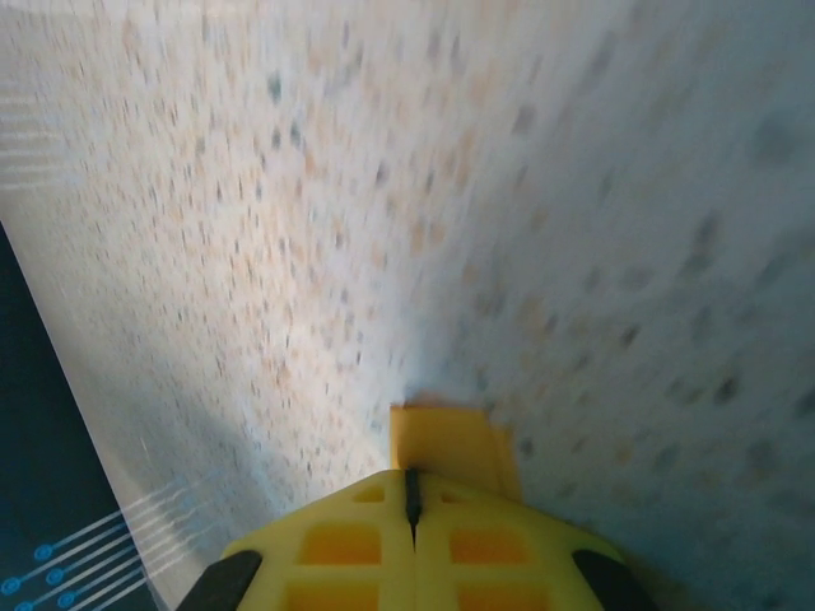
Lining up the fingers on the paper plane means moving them 0.005 meters to the right and 0.014 meters up.
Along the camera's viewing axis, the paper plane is 0.084 meters out.
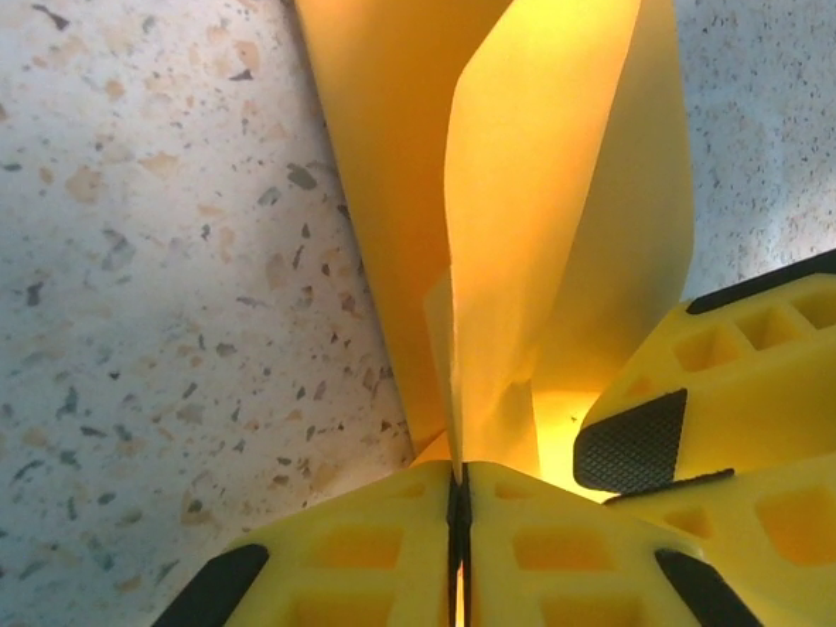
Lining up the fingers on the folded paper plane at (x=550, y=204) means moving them 0.018 meters to the right and 0.036 meters up.
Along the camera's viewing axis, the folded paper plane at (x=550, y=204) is 0.113 meters out.
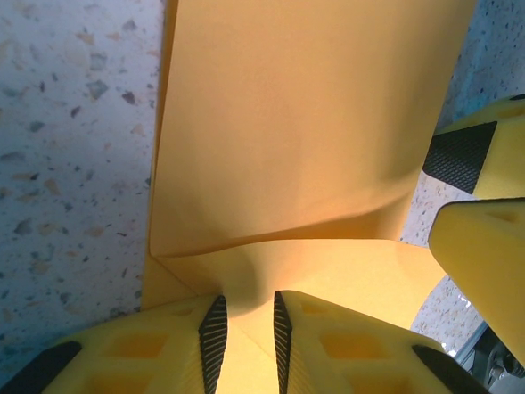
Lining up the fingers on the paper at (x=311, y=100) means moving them 0.017 meters to the right and 0.051 meters up.
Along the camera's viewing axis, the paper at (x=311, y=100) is 0.088 meters out.
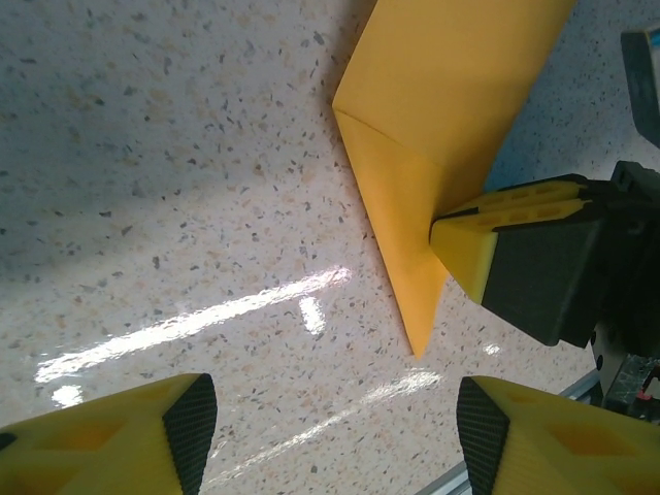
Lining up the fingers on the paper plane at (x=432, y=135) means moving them 0.042 meters to the right and 0.036 meters up.
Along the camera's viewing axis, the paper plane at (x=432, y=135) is 0.178 meters out.
